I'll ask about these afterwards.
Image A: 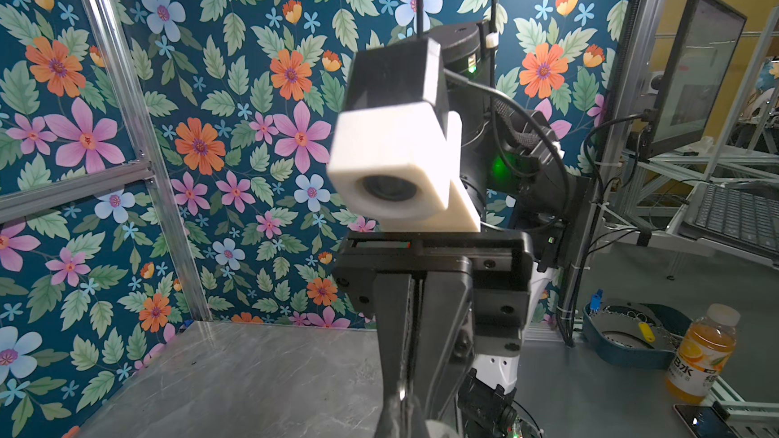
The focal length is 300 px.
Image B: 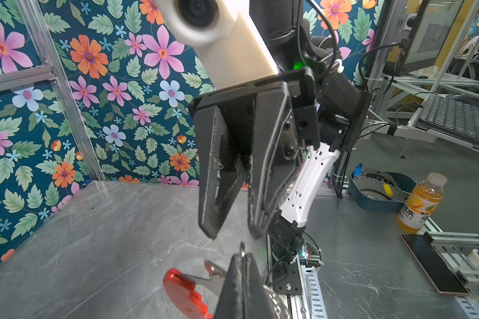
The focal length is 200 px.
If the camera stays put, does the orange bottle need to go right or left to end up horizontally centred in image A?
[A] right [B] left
[B]
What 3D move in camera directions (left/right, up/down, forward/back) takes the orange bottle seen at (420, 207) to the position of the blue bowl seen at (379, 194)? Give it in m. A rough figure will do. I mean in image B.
Left by 0.02 m, up by 0.00 m and forward by 0.16 m
